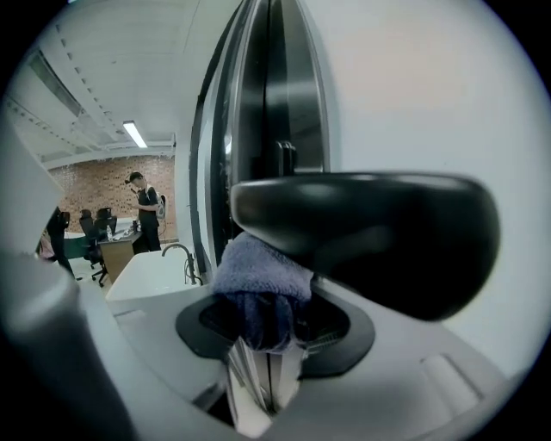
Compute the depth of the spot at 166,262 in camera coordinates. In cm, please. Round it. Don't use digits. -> one hundred nineteen centimetres
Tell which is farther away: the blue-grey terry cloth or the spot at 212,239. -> the spot at 212,239
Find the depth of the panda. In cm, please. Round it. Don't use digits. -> panda not found
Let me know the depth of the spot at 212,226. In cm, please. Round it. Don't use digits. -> fifteen centimetres
